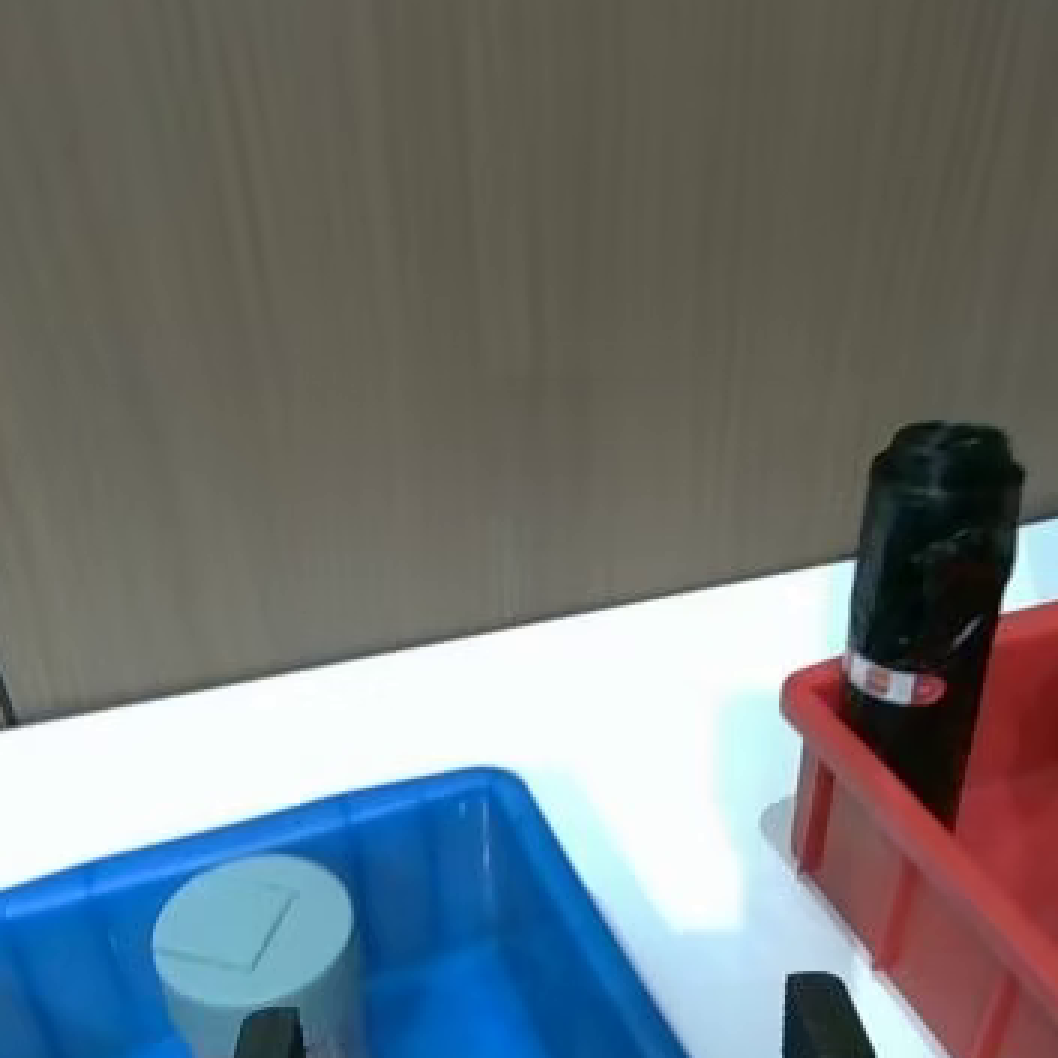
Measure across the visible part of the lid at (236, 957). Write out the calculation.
Real size ≈ 4.7 cm
Edge pixels: (160, 973), (353, 933)
Size in pixels = sqrt((353 - 160)^2 + (973 - 933)^2) = 197 px
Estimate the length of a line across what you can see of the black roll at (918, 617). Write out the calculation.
Real size ≈ 3.9 cm
Edge pixels: (852, 607), (992, 628)
Size in pixels = sqrt((992 - 852)^2 + (628 - 607)^2) = 142 px
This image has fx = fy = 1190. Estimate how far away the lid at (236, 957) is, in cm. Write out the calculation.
Distance = focal length * real size / size in pixels = 1190 * 4.7 / 197 = 28.4 cm
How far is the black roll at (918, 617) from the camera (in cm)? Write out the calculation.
Distance = focal length * real size / size in pixels = 1190 * 3.9 / 142 = 32.7 cm
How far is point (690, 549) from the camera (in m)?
0.570
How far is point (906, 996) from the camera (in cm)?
37.1
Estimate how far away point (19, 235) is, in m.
0.407
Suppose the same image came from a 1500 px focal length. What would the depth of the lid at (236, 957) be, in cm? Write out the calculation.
Distance = focal length * real size / size in pixels = 1500 * 4.7 / 197 = 35.8 cm
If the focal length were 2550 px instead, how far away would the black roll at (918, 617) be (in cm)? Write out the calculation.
Distance = focal length * real size / size in pixels = 2550 * 3.9 / 142 = 70.0 cm
